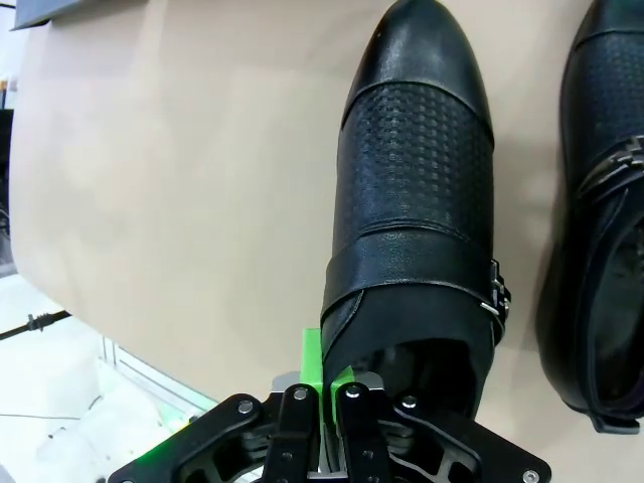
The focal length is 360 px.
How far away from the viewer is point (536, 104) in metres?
0.18

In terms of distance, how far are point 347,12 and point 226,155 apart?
13.5 centimetres

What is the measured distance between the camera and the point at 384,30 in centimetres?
16.3

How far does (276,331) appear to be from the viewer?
273mm

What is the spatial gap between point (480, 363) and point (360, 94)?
0.12m

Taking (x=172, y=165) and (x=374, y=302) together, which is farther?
(x=172, y=165)

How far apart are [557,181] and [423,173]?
0.12 meters

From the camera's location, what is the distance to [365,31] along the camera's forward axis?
20.8 cm

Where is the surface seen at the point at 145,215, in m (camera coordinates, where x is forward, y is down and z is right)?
(0.301, -0.030, -0.158)

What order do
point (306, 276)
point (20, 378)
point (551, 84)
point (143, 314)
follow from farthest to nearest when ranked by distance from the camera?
1. point (20, 378)
2. point (143, 314)
3. point (306, 276)
4. point (551, 84)

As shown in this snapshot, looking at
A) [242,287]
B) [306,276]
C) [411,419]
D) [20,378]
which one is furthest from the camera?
[20,378]

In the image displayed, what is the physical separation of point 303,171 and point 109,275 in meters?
0.24

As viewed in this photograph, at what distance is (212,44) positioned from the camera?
0.25 metres

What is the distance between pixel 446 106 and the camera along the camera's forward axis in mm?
143

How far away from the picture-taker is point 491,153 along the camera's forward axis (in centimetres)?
15.4

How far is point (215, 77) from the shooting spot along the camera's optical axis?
0.25 metres

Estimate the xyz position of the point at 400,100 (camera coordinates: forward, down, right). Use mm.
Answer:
(144, -63, 34)

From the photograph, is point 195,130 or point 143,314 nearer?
point 195,130

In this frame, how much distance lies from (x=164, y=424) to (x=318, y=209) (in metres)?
0.50

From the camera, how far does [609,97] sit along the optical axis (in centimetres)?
12.4

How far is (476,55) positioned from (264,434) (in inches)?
8.82

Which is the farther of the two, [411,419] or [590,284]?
[590,284]

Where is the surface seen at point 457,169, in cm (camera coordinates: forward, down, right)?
(13.5, -3.1, 5.3)
